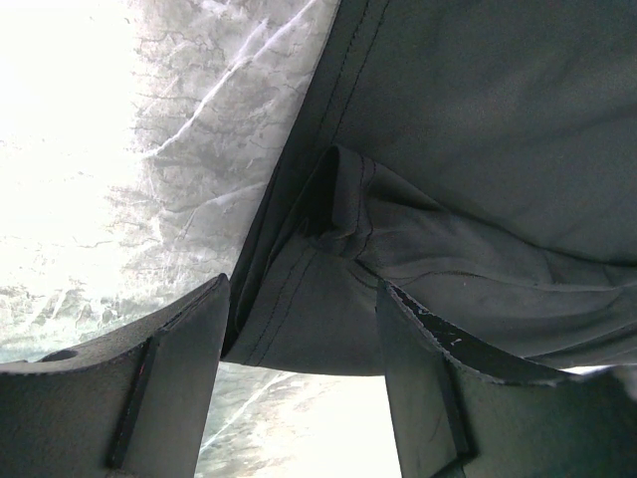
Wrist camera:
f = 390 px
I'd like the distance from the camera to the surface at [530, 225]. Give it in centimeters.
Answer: Roughly 21.4 cm.
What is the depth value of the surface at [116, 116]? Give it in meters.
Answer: Roughly 0.128 m.
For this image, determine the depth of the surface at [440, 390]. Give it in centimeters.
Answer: Roughly 7.3 cm.
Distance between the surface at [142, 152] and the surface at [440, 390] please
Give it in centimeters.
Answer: Roughly 12.2 cm.
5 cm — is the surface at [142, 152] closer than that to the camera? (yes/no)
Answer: No.
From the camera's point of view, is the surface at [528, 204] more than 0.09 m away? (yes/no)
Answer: Yes.
